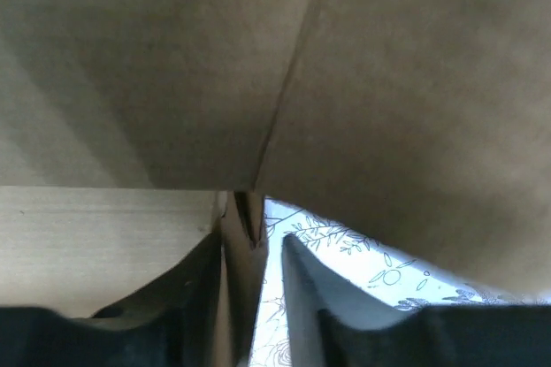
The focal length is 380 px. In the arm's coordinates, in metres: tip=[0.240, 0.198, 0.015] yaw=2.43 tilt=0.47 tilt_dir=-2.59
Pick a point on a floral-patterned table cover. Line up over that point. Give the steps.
Floral-patterned table cover: at (394, 277)
Where the gripper would land: (251, 242)
Error right in the image ≈ 0.072 m
Error up in the image ≈ -0.037 m
Image right, in the arm's axes = (cos(yaw), sin(yaw)) = (cos(2.43), sin(2.43)) = (-0.757, 0.653)
Image up, in the arm's axes = (-sin(yaw), cos(yaw)) = (-0.653, -0.757)
Move = error right × image right + error up × image up = 0.072 × (-0.757, 0.653) + (-0.037) × (-0.653, -0.757) = (-0.030, 0.075) m
Goal = tip + move = (0.240, 0.198) + (-0.030, 0.075) = (0.210, 0.273) m
Length of the move = √((-0.030)² + 0.075²) = 0.081 m
Lined up already (within 0.02 m)? 0.081 ≥ 0.02, so no
